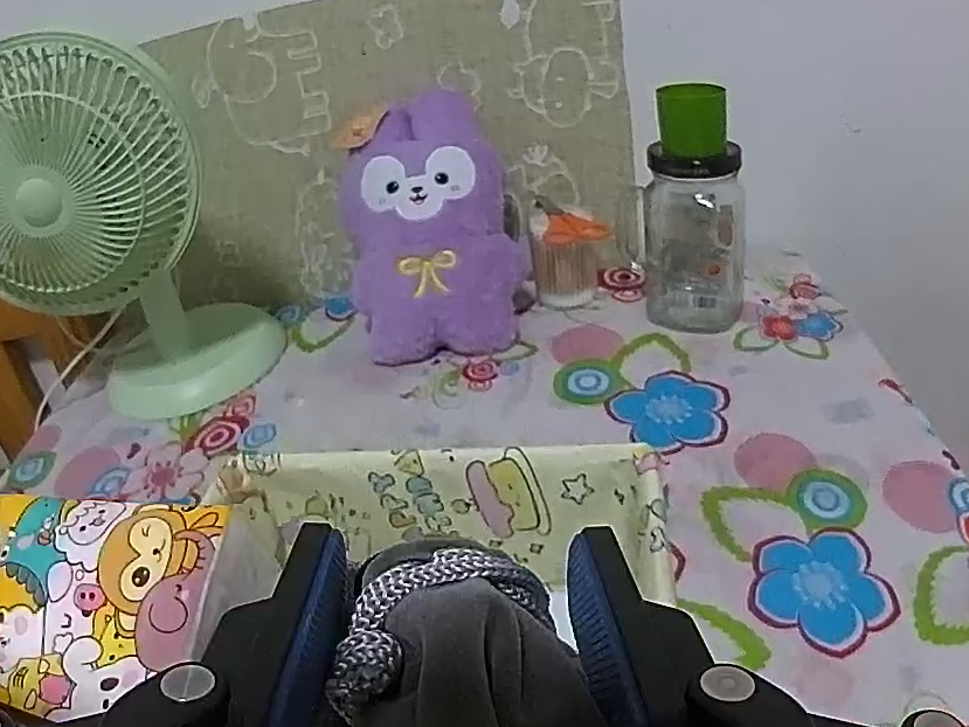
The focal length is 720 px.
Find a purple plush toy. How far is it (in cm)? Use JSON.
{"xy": [437, 278], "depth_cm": 53.7}
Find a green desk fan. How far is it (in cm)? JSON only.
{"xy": [61, 167], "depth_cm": 40.4}
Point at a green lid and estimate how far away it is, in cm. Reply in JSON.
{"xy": [691, 110], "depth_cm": 46.0}
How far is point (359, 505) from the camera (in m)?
0.321
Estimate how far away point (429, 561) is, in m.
0.111
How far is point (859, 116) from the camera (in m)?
0.573
